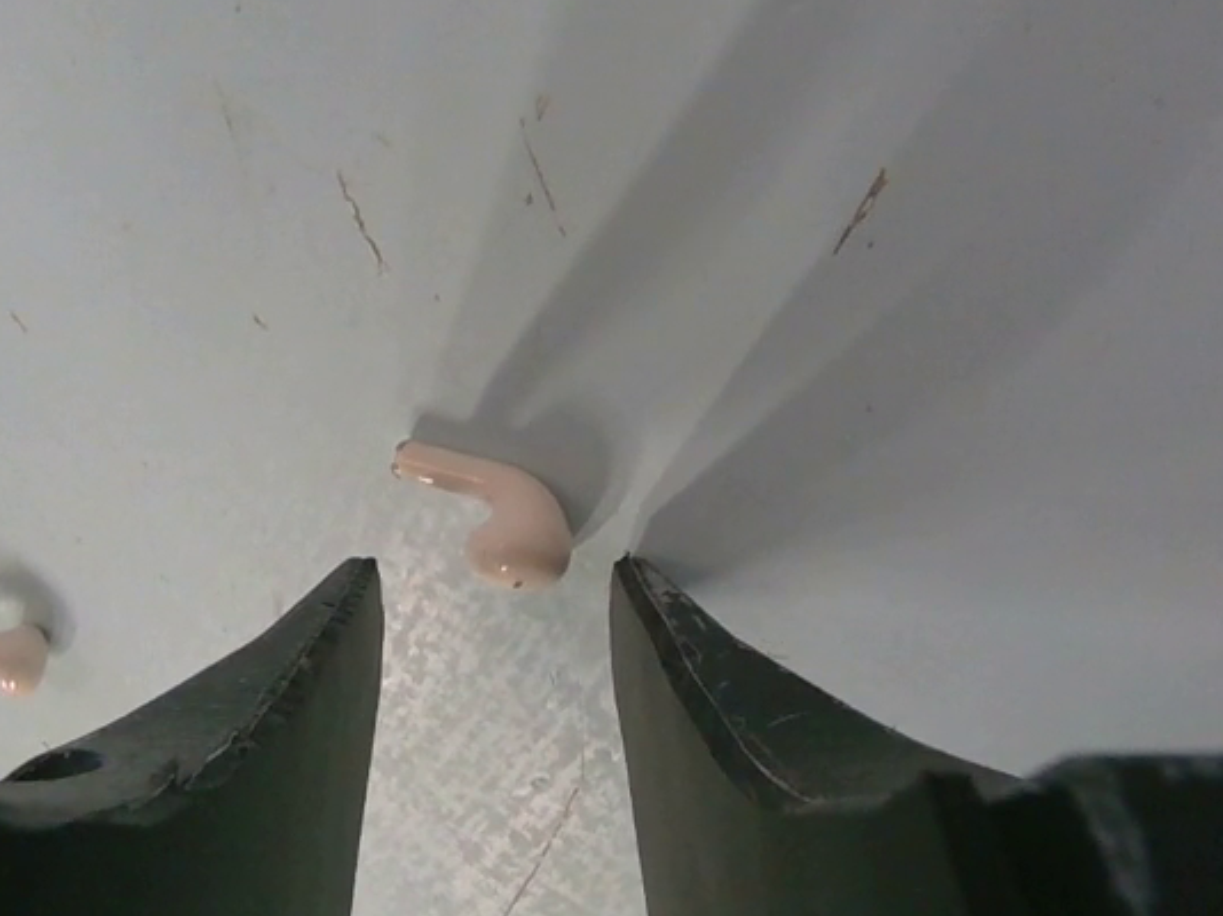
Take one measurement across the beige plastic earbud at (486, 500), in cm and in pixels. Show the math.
Physical size ≈ 2.6 cm
Opposite edges: (443, 449), (555, 580)
Size in the image = sqrt((555 - 443)^2 + (580 - 449)^2) = 172 px
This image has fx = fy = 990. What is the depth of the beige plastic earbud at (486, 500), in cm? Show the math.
Depth = focal length * physical size / size in the image = 990 * 2.6 / 172 = 15.0 cm
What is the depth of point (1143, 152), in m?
0.099
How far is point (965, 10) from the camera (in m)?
0.100
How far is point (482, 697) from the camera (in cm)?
17.7
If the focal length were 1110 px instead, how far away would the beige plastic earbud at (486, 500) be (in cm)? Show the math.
Depth = focal length * physical size / size in the image = 1110 * 2.6 / 172 = 16.8 cm
